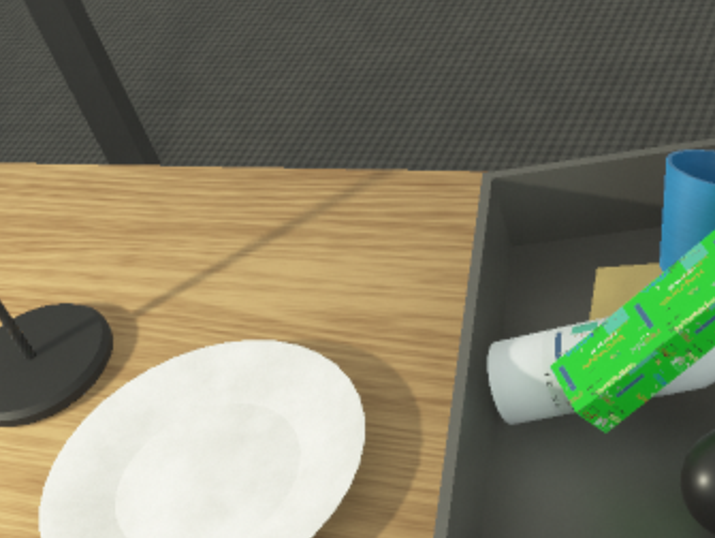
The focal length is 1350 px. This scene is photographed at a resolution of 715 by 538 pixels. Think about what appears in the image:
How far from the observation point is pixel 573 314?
103.1 cm

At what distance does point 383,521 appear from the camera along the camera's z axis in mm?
934

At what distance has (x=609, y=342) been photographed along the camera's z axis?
855 millimetres

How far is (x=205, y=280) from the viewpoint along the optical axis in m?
1.21

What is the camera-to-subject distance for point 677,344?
0.83 meters

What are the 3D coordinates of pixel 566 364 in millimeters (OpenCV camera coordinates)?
(135, 62, 870)

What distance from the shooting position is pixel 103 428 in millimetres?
1076

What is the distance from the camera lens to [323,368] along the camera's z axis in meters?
1.05

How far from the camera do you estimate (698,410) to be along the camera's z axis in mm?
922

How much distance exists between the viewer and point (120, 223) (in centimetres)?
132.2
